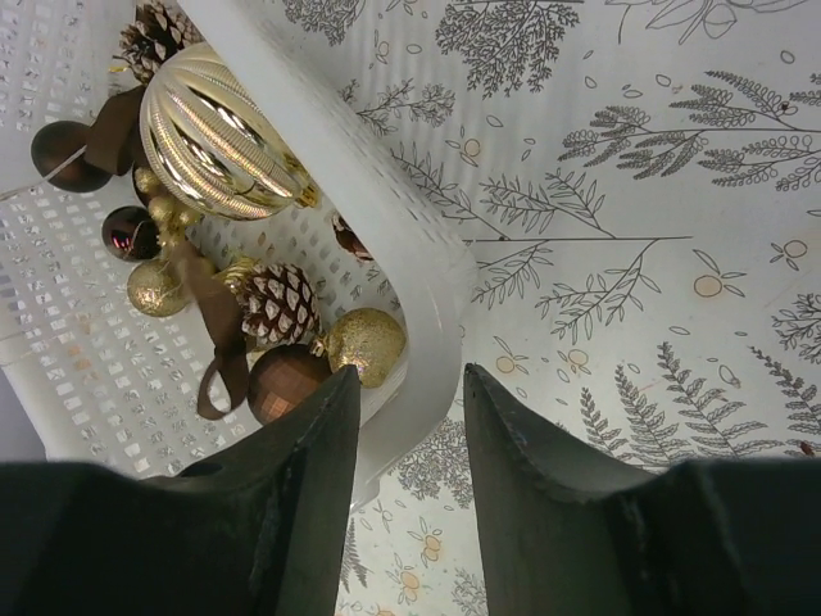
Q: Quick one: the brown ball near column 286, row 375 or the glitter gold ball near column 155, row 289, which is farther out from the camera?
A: The glitter gold ball.
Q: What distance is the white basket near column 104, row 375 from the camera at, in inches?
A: Roughly 11.6 inches.
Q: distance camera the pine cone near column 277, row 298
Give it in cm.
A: Roughly 24.6 centimetres.
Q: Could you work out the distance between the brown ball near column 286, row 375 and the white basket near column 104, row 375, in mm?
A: Roughly 127 millimetres.
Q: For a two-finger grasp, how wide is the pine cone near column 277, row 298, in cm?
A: Roughly 3.5 centimetres.
